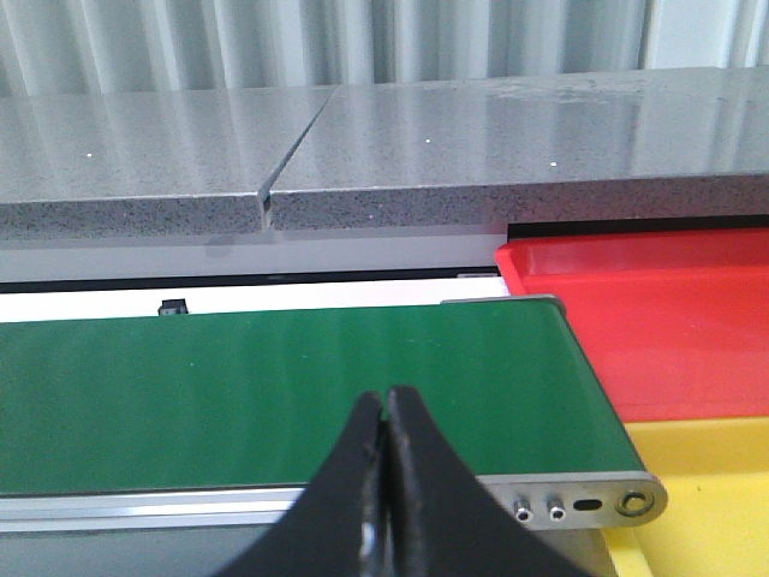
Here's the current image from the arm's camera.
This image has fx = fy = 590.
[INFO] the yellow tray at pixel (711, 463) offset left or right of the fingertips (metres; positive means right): 0.180
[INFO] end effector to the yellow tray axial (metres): 0.179
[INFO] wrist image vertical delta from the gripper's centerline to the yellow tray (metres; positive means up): -0.145
